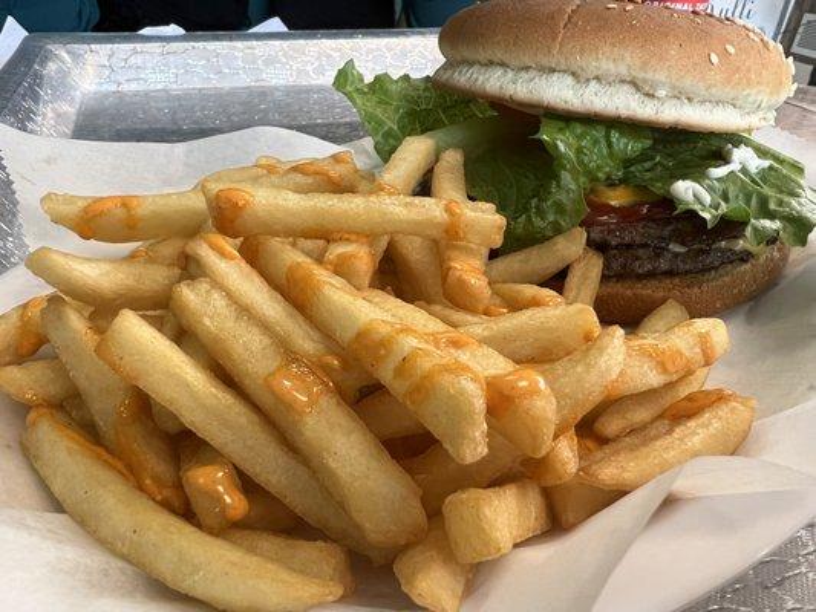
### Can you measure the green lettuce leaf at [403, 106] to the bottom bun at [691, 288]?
Approximately 13.4 centimetres.

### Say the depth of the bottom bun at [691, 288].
Approximately 39.4 centimetres.

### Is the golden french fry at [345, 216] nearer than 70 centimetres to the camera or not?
Yes.

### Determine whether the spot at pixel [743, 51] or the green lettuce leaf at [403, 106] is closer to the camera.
The spot at pixel [743, 51].

